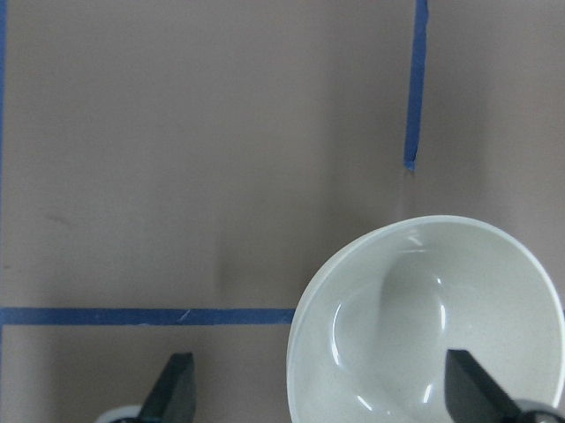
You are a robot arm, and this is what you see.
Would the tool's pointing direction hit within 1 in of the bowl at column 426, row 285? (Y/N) N
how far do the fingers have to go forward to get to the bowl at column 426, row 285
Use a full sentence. In the pointing direction, the distance still to close between the jaws and the bowl at column 426, row 285 is 12.3 cm.
